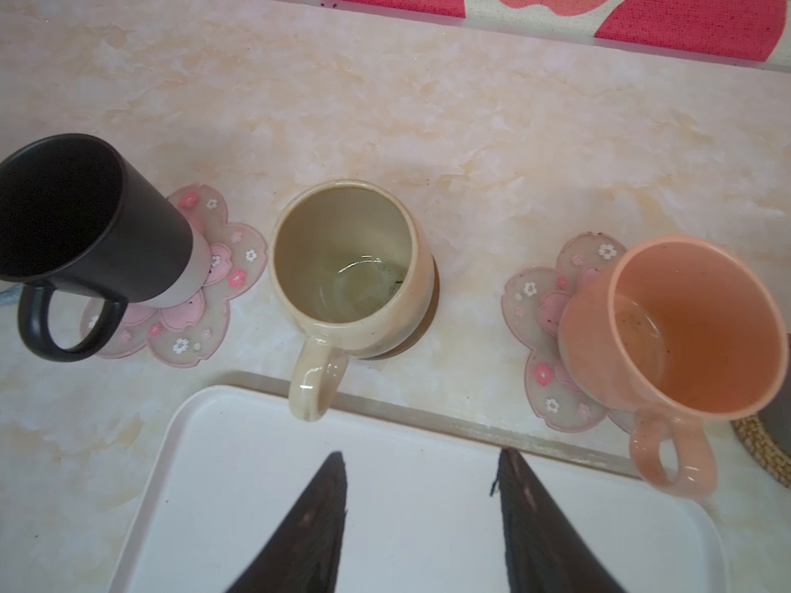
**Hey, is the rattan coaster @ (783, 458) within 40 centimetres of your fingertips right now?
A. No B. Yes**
B

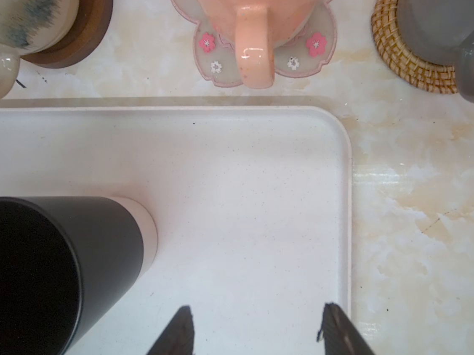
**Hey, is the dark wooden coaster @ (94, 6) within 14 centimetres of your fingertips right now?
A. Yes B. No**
B

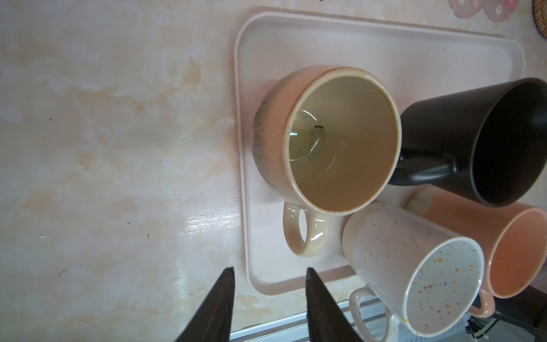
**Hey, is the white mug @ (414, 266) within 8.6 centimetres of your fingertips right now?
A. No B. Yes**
A

